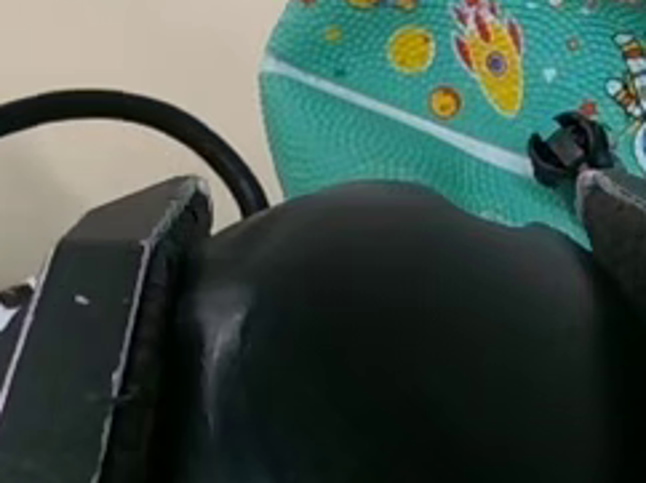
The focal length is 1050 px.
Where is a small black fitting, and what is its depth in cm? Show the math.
Position in the image: (572, 148)
Edge pixels: (531, 162), (603, 133)
Span in the image = √((603 - 531)² + (162 - 133)²) = 78 px
True span ≈ 1.8 cm
Depth = focal length × true span / span in the image = 1050 × 1.8 / 78 = 24.2 cm
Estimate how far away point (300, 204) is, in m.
0.08
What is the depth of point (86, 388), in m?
0.06
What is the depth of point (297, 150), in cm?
27.8
